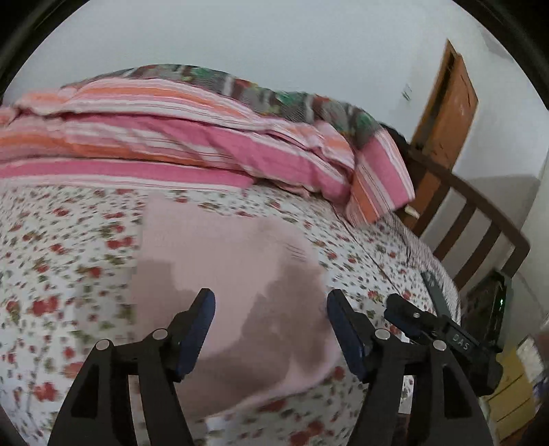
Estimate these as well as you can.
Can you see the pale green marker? No
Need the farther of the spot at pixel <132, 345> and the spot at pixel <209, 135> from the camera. The spot at pixel <209, 135>
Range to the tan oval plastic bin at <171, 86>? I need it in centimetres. No tan oval plastic bin in this image
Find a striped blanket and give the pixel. <171, 137>
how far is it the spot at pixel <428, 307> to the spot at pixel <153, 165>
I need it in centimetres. 69 cm
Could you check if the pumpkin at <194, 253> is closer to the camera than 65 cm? No pumpkin visible
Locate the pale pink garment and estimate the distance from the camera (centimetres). <222, 254>, 27 cm
